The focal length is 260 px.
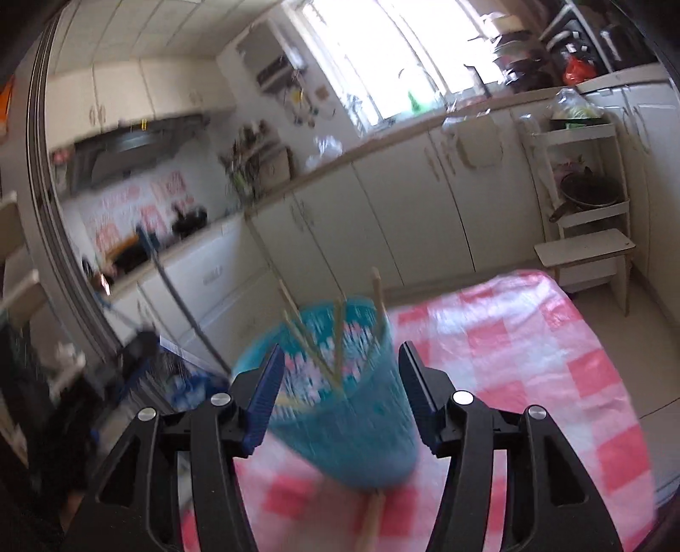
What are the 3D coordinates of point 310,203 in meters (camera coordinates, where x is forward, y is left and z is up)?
(1.350, 0.166, 0.436)

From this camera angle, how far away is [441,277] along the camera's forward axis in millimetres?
1276

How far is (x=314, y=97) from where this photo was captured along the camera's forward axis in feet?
4.916

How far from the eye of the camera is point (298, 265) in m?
1.619

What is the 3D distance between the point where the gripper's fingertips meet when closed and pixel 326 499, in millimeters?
195

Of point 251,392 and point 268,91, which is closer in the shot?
point 251,392

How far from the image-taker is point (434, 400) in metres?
0.077

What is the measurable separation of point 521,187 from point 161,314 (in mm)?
1744

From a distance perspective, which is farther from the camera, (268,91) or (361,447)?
(268,91)

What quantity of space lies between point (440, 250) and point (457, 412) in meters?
1.235

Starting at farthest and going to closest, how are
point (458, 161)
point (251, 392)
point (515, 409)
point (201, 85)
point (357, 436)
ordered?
point (201, 85), point (458, 161), point (515, 409), point (357, 436), point (251, 392)

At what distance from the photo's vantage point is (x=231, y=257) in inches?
56.36

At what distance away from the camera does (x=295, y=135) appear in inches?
66.99

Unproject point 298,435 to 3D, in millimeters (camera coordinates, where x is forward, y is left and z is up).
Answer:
(139, 27, -92)

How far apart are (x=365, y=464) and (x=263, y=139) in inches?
81.03

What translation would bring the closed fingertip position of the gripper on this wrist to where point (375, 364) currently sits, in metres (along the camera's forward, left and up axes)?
(0.015, -0.018, -0.009)

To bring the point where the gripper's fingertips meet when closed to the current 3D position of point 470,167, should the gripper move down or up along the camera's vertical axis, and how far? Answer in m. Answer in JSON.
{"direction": "up", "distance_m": 0.542}

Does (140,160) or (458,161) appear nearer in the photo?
(458,161)

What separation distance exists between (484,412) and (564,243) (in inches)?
37.97

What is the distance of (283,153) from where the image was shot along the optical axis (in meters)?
1.739

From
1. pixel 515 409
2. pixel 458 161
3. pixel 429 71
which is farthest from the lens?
pixel 429 71

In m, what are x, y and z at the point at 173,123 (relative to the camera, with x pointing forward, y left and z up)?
(1.281, 1.184, 1.135)

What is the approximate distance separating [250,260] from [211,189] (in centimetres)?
94.0

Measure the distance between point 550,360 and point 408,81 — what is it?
1765 millimetres

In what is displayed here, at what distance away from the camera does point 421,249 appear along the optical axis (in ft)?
4.071

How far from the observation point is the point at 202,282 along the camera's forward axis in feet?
4.125

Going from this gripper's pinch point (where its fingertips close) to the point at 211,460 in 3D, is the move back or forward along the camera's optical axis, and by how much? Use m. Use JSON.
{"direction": "back", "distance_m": 0.079}
